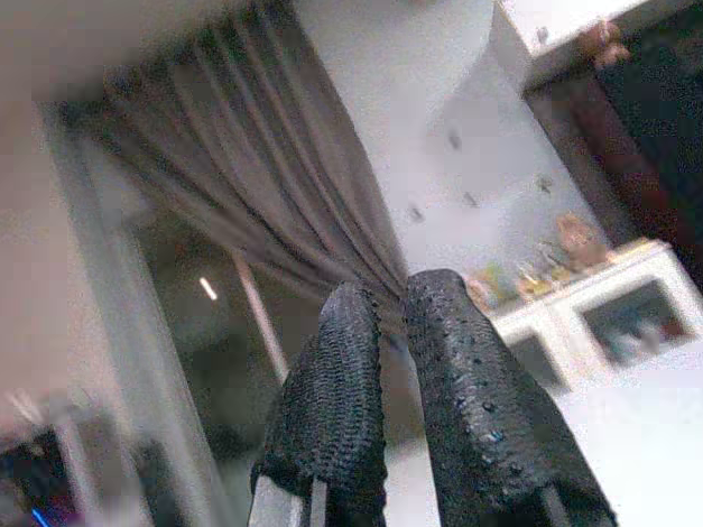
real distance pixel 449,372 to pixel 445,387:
2 millimetres
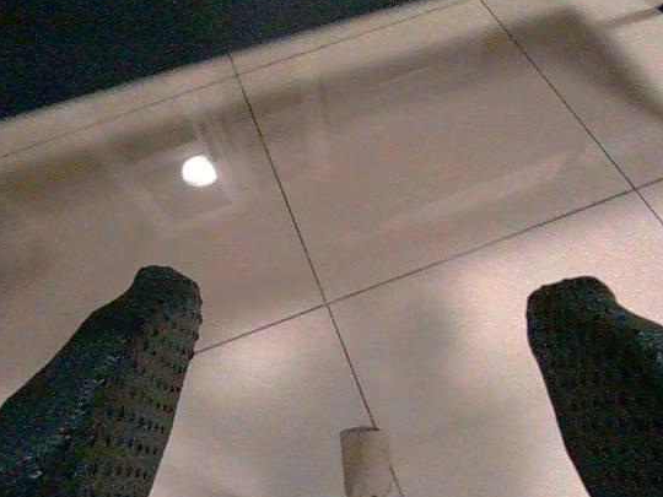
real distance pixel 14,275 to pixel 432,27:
951 millimetres
